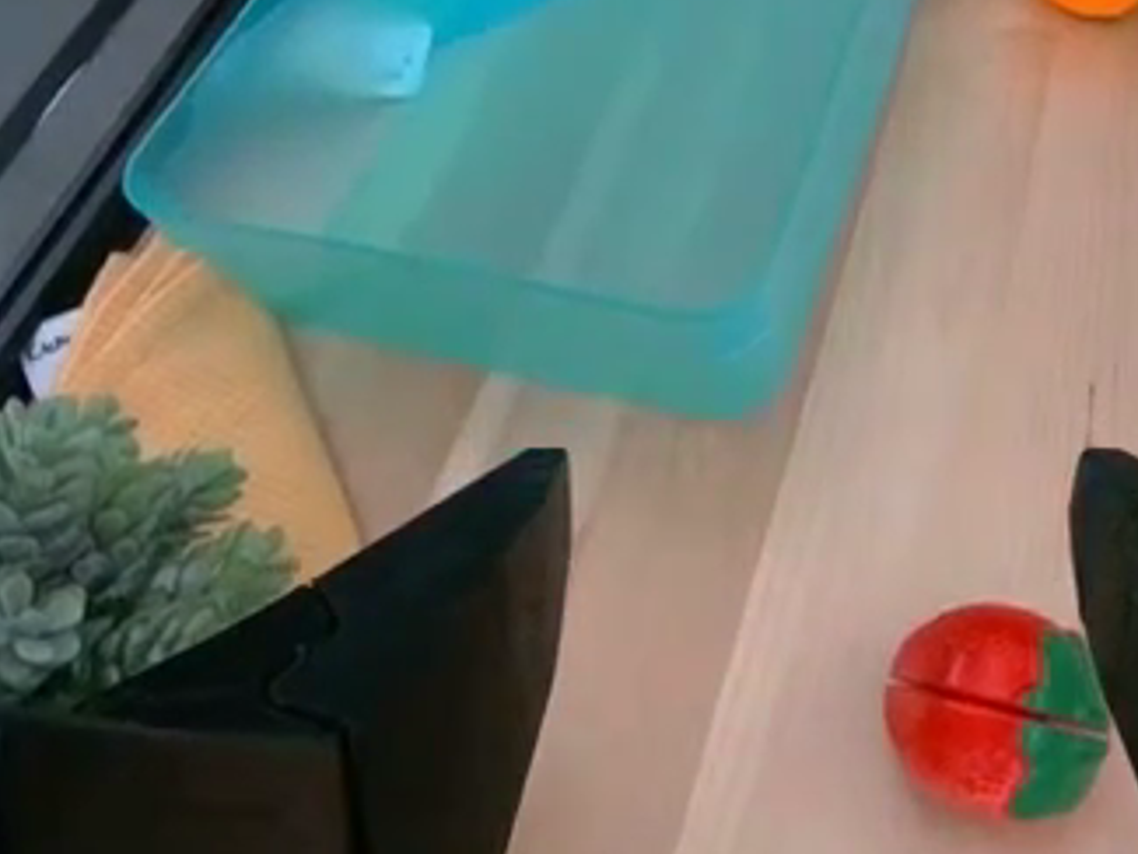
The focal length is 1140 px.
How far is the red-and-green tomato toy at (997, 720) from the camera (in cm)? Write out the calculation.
True size ≈ 4.1 cm
Opposite edges: (997, 607), (997, 817)
Apparent size = 817 - 607 = 210 px
Depth = focal length × true size / apparent size = 1140 × 4.1 / 210 = 22.3 cm
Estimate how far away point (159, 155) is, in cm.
31.6
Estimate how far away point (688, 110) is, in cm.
37.9
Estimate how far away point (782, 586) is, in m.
0.285
